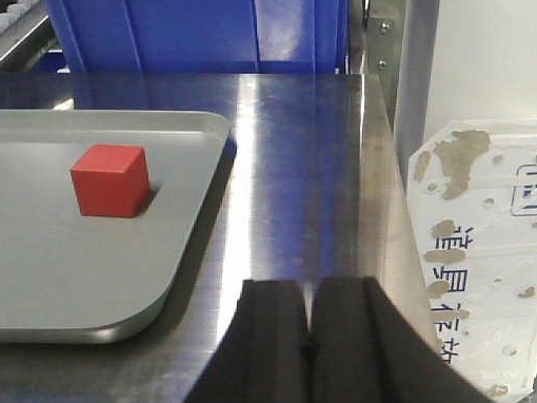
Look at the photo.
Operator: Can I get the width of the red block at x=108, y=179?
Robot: Best guess: 4.6 centimetres.
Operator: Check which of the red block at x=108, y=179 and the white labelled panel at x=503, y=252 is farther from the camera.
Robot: My answer is the white labelled panel.
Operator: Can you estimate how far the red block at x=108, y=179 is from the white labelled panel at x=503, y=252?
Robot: Close to 77.4 centimetres.
